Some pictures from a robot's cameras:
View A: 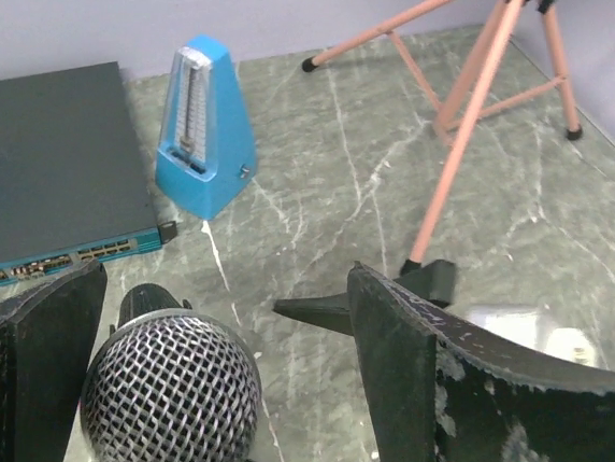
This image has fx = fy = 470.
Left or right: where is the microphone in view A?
left
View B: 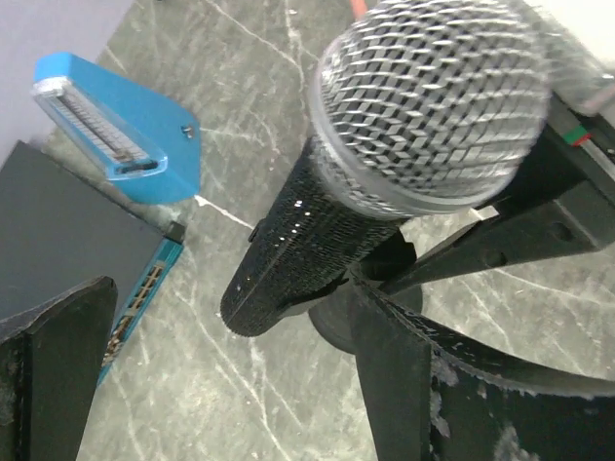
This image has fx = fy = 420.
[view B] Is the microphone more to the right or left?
right
